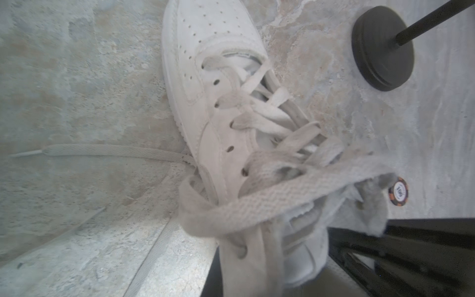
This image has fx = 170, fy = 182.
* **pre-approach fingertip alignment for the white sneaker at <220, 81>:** Left by 0.7 cm, up by 8.0 cm.
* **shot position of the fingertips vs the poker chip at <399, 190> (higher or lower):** Lower.
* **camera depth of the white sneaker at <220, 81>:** 10.7 cm.
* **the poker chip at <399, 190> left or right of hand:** Right.
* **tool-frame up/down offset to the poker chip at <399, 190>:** Down by 5.8 cm.
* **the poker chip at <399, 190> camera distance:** 23.5 cm.
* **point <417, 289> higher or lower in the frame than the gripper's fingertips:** Lower.
